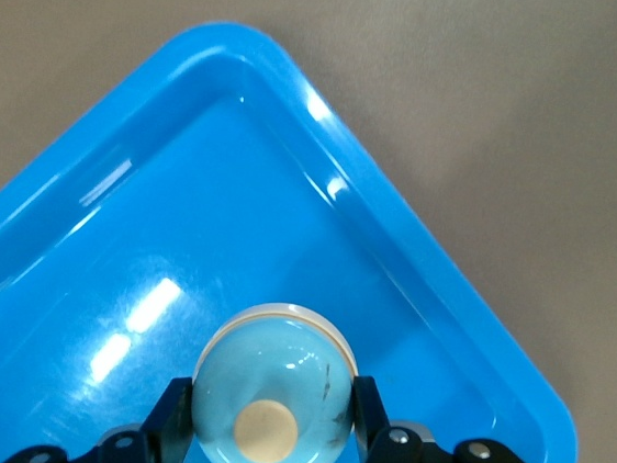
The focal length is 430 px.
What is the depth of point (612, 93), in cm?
20.3
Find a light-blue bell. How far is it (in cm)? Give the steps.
Location: (272, 399)
Edge pixels: (193, 389), (349, 404)
Size in the image = sqrt((349 - 193)**2 + (404 - 389)**2) = 157 px
Physical size ~ 5.2 cm
Distance from the camera = focal length * physical size / size in the image = 430 * 5.2 / 157 = 14.2 cm
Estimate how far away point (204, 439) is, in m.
0.139
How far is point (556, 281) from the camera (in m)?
0.211
